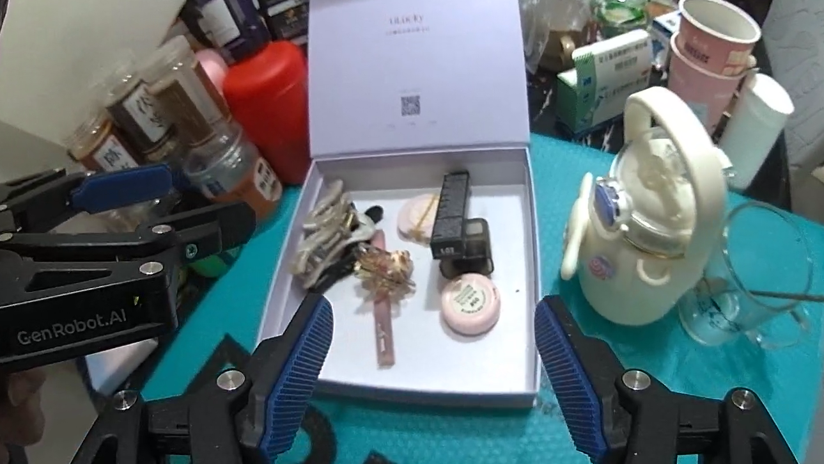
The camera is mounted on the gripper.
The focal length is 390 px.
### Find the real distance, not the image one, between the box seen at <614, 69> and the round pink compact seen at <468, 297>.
~0.282 m

